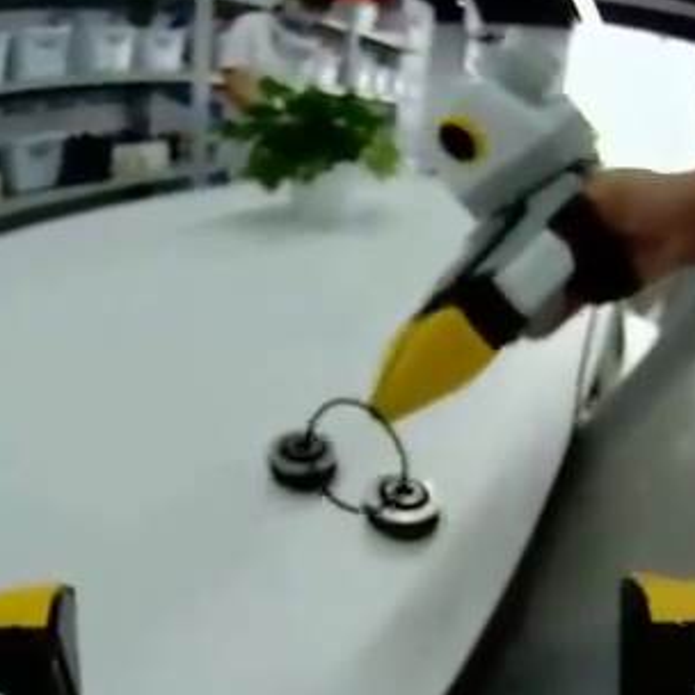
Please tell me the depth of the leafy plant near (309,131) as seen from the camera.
85.1 cm

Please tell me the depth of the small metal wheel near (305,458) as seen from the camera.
29.1 cm

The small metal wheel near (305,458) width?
4.2 cm

